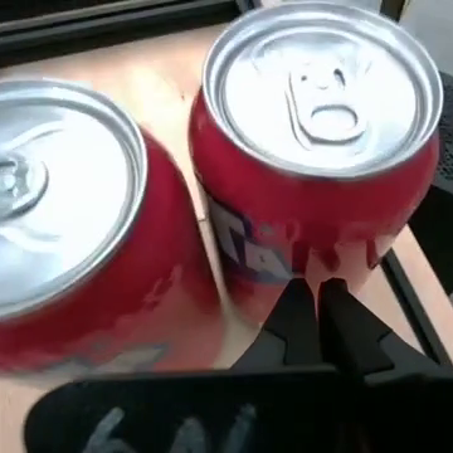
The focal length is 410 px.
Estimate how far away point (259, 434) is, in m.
0.04
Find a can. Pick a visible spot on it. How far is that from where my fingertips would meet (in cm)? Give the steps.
Where the fingertips would meet: at (318, 298), depth ≈ 10.9 cm
Can: at (43, 276), depth ≈ 7.3 cm
Forward = object depth − fingertip depth = 7.3 − 10.9 = -3.6 cm
Right of the fingertips ≈ -5.3 cm
Down from the fingertips ≈ -1.0 cm
Total distance = √(forward² + right² + down²) = √((-3.6)² + (-5.3)² + (-1.0)²) = 6.5 cm
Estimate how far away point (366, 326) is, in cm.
7.6
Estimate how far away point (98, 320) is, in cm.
8.1
